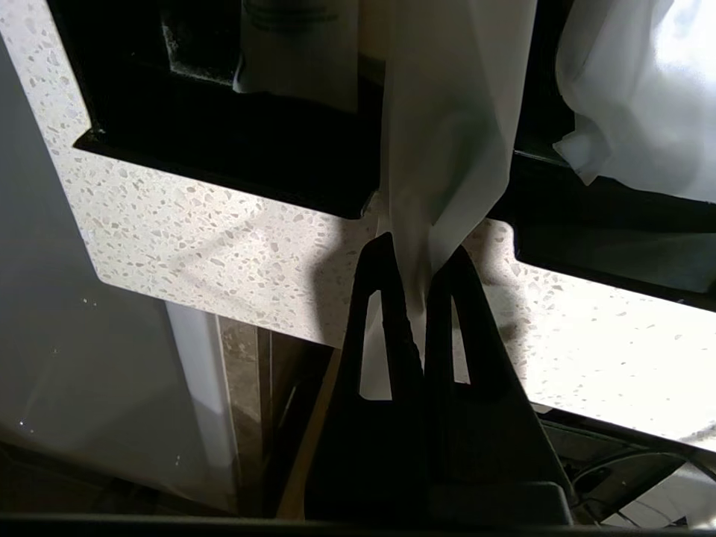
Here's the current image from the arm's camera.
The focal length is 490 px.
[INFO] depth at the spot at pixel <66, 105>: 196 millimeters
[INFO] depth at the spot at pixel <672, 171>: 112 millimeters
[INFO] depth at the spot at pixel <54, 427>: 1060 millimeters
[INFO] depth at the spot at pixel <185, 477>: 1052 millimeters
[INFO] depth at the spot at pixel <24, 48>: 182 millimeters
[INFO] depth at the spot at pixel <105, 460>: 1114 millimeters
